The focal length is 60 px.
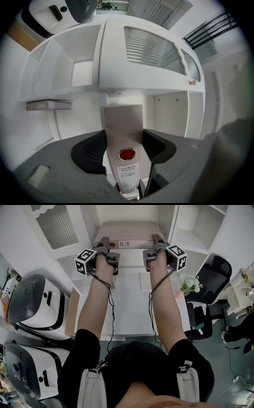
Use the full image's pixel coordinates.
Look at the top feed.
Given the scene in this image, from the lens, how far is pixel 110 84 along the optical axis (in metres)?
0.113

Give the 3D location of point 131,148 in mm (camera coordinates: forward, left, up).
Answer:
(79, -8, -75)

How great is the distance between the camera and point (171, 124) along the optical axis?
0.274 meters

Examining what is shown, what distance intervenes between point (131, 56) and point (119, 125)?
0.505 feet

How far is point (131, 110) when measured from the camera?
3.17 inches

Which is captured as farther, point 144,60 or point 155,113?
point 155,113

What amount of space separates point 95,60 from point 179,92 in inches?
13.72

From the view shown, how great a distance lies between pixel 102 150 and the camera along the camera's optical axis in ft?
0.226

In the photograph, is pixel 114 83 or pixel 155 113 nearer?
pixel 114 83

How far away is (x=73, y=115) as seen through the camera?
1.032ft

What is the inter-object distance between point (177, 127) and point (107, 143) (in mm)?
342

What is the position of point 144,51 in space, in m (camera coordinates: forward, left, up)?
(0.139, -0.052, 0.141)

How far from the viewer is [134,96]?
389 millimetres

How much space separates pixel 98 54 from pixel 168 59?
229 millimetres

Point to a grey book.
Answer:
(49, 106)

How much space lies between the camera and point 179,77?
6.25 inches

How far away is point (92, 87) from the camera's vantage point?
118 mm

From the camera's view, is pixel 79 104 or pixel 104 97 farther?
pixel 79 104

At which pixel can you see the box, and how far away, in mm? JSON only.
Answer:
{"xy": [124, 139], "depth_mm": 79}
